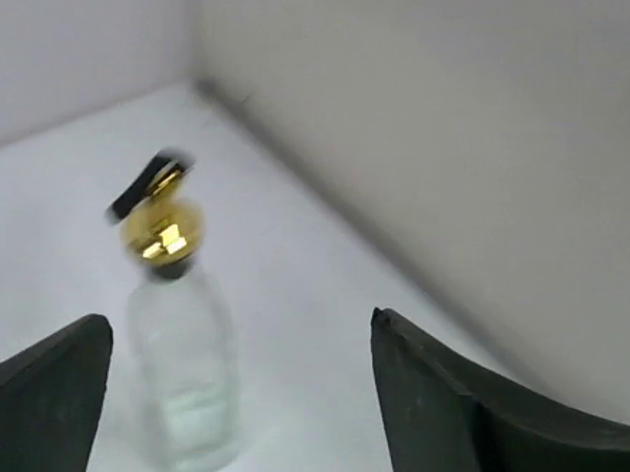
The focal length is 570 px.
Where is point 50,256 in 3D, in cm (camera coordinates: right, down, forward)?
(-26.8, 2.1, 55.1)

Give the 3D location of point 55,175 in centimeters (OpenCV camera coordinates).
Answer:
(-30.0, -7.1, 63.0)

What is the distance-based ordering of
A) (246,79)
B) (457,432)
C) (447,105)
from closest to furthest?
(457,432) → (447,105) → (246,79)

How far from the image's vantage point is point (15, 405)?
0.088 m

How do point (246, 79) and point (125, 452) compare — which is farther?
point (246, 79)

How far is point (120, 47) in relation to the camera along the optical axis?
0.690 m

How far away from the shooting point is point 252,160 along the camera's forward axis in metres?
0.674

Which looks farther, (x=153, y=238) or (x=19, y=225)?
(x=19, y=225)

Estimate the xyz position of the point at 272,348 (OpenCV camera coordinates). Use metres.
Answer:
(-0.039, 0.102, 0.508)

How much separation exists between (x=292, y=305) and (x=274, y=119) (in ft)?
0.855

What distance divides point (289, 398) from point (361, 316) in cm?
11.0

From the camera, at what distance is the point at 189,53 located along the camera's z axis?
30.06 inches

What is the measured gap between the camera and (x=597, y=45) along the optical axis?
14.59 inches

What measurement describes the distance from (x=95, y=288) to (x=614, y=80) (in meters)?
0.454

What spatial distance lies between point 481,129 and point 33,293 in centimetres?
42.9

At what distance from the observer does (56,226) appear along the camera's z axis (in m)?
0.577

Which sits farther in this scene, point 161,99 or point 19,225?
point 161,99

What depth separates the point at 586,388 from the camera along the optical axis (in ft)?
1.609

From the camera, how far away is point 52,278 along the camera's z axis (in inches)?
21.00

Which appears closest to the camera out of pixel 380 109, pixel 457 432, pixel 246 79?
pixel 457 432

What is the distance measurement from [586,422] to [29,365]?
92 millimetres

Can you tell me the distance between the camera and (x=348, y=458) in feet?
1.477

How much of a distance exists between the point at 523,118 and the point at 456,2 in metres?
0.099
